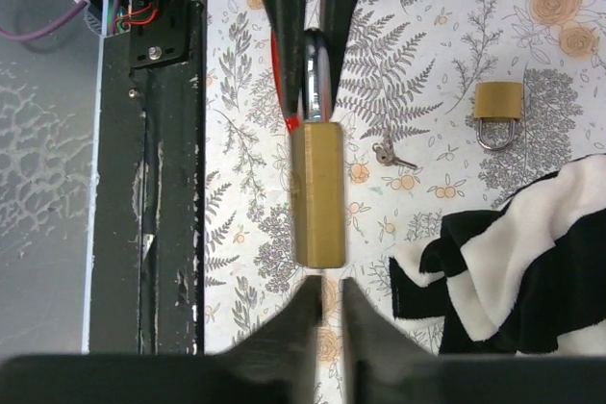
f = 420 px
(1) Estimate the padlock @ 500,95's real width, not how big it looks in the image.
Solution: 3.8cm.
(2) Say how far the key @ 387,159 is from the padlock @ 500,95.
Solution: 10.6cm.
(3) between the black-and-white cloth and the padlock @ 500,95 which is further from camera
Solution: The padlock.
